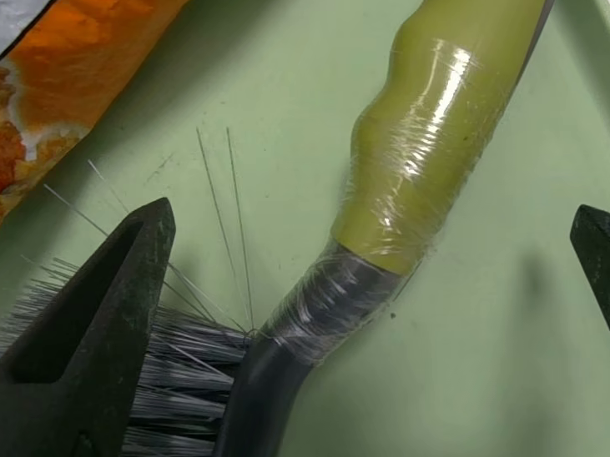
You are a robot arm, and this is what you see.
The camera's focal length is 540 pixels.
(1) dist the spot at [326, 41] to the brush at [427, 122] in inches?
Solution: It comes to 2.0 inches.
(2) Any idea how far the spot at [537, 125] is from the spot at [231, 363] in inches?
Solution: About 4.1 inches apart.
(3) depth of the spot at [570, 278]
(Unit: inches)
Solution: It's roughly 5.9 inches from the lens.
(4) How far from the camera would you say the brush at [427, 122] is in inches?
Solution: Estimated at 4.4 inches.
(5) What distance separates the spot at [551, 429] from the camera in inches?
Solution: Roughly 6.1 inches from the viewpoint.
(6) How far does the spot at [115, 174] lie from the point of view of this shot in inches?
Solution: Somewhere near 6.2 inches.
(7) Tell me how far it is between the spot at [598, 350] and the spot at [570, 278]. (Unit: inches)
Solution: roughly 0.9 inches
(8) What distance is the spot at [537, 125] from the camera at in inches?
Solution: 5.7 inches.
